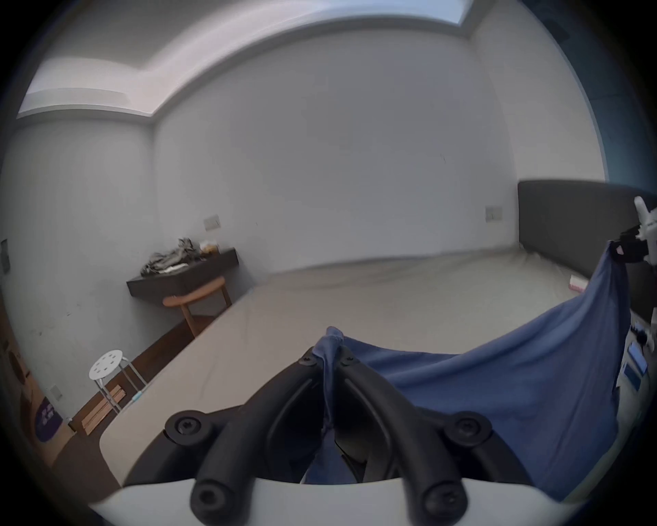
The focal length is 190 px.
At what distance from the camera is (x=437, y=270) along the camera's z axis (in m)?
0.971

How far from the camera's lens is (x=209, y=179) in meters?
1.316

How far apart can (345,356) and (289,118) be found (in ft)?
4.864

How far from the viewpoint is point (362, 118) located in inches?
40.50

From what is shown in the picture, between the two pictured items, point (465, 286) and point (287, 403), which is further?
point (465, 286)

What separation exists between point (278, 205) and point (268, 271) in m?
0.516

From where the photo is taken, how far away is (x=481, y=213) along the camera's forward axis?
42.39 inches

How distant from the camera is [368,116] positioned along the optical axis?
3.344 ft

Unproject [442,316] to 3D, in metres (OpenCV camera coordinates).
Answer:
(0.406, 0.186, 0.599)

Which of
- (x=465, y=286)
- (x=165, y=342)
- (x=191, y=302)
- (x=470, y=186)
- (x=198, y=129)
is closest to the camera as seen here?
(x=465, y=286)

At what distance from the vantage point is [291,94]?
1.024 m

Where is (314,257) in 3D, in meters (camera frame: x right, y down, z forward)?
(-0.103, -0.043, 1.380)

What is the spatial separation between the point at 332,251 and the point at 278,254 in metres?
0.406

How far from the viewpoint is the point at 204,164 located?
1279 millimetres

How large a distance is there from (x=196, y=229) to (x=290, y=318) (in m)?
1.353

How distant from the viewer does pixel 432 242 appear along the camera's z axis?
1.208 metres

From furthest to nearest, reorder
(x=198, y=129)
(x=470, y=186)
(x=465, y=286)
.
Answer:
(x=198, y=129)
(x=470, y=186)
(x=465, y=286)

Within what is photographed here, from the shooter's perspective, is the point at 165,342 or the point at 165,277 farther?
the point at 165,342

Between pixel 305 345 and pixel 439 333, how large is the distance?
43.9 cm

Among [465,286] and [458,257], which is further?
[458,257]

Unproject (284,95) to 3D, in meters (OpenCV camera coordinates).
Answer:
(-0.316, -1.213, 1.031)

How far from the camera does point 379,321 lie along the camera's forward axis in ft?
2.173

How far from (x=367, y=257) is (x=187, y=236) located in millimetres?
1621
